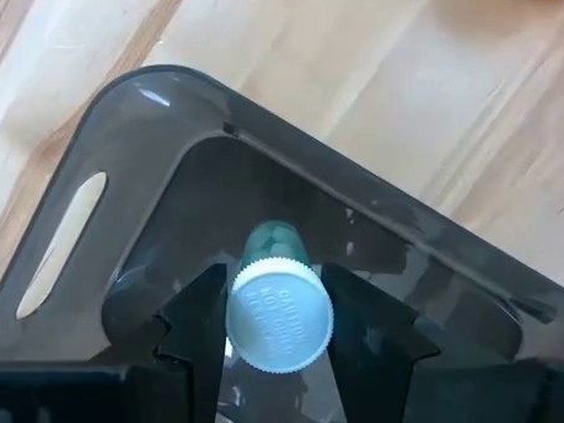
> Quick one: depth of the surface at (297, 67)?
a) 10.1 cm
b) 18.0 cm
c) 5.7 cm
b
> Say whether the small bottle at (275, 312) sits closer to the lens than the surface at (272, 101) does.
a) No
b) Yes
b
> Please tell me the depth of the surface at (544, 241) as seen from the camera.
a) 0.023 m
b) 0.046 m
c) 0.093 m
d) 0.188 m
d
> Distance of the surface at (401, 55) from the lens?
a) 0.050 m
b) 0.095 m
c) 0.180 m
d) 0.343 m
c
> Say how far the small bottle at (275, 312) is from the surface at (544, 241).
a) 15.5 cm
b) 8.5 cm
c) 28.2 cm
a
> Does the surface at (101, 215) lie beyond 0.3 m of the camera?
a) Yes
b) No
b
